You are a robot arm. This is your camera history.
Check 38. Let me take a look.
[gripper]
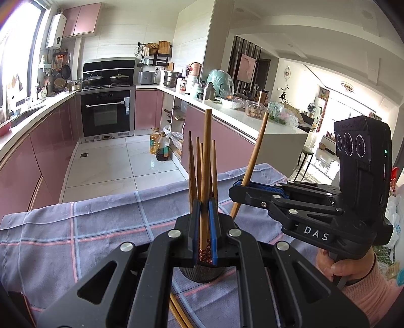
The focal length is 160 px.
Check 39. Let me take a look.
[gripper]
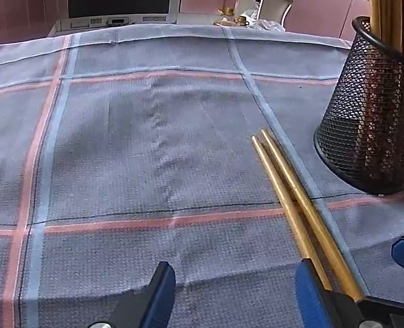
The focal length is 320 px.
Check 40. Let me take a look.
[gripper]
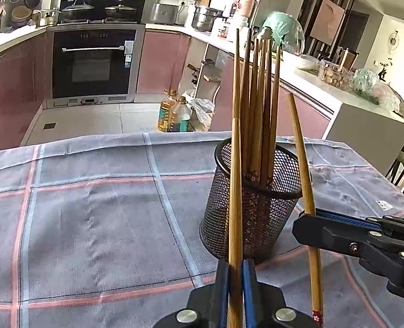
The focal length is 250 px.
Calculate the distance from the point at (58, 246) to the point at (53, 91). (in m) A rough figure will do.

2.4

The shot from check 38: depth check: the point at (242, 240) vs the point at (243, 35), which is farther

point at (243, 35)

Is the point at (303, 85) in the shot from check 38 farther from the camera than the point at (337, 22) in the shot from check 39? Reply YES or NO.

YES

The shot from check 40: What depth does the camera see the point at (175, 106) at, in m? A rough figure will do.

1.8

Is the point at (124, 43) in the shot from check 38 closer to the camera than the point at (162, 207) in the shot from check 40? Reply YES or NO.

NO

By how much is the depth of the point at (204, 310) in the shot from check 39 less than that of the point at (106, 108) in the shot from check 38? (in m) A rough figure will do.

1.7

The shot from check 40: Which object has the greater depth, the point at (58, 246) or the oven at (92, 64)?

oven at (92, 64)

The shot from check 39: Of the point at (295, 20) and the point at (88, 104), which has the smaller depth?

point at (88, 104)

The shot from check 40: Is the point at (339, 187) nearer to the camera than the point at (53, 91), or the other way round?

point at (339, 187)

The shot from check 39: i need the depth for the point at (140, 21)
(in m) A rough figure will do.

2.2

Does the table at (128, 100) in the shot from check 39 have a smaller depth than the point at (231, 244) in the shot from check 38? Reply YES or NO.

NO

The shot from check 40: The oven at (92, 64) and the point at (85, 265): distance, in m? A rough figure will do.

2.3

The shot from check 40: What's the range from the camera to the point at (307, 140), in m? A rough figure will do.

0.5

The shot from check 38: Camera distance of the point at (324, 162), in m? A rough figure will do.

3.3

